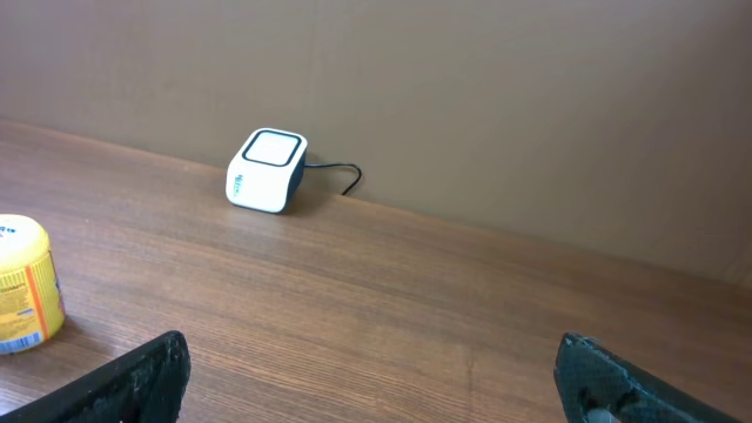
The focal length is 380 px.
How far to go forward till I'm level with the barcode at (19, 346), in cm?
roughly 13.7cm
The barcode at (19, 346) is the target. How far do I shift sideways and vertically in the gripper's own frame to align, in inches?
left 10.2in, down 5.3in
